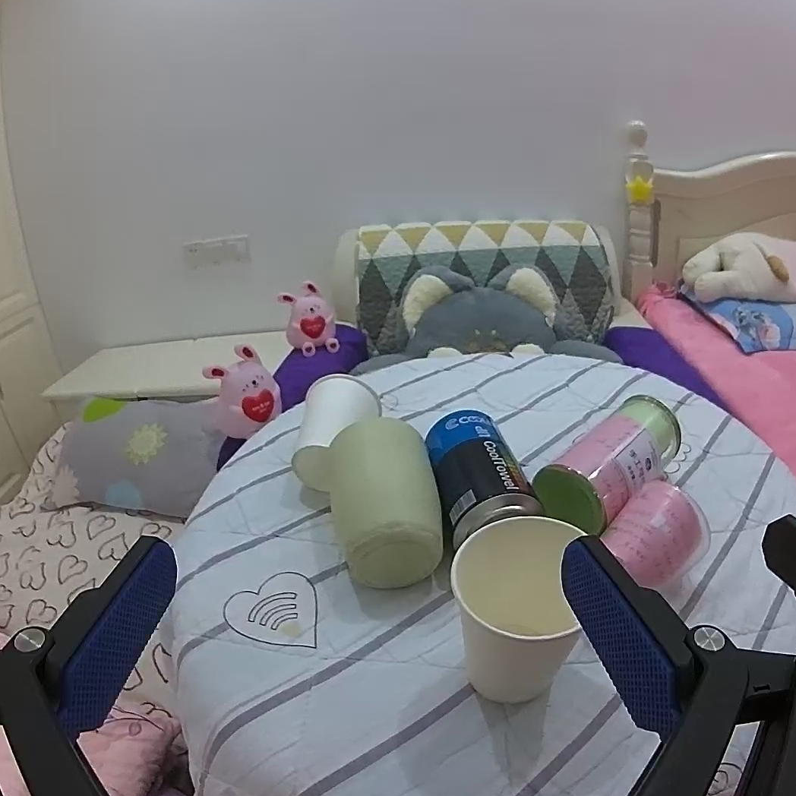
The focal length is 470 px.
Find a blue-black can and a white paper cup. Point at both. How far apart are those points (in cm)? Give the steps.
Blue-black can: at (483, 486), depth: about 28.3 cm
White paper cup: at (504, 578), depth: about 21.9 cm
Offset in the image plane: about 3.7 cm
Depth offset = 28.3 - 21.9 = 6.4 cm
Total distance = sqrt(offset in the image plane^2 + depth offset^2) = sqrt(3.7^2 + 6.4^2) = 7.4 cm
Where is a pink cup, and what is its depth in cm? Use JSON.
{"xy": [656, 537], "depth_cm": 22.2}
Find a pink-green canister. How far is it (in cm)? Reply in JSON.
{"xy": [627, 451], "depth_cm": 28.5}
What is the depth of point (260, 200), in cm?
127.4
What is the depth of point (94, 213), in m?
1.367
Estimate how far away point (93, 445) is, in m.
1.079
